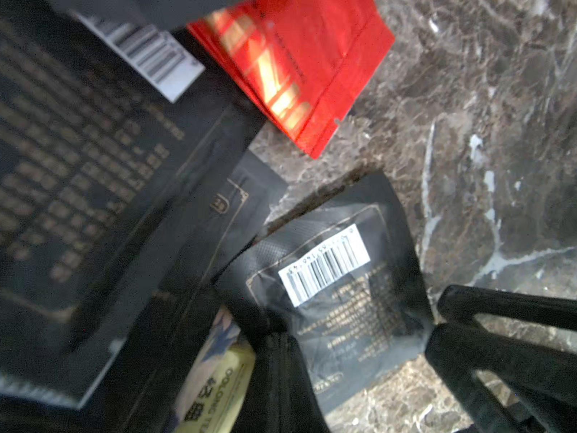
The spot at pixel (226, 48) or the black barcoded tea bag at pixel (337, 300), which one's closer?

The spot at pixel (226, 48).

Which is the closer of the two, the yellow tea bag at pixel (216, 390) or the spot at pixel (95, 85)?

The spot at pixel (95, 85).

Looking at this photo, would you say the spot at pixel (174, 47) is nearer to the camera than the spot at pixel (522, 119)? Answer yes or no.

Yes.

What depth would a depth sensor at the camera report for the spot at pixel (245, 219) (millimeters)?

84 millimetres.

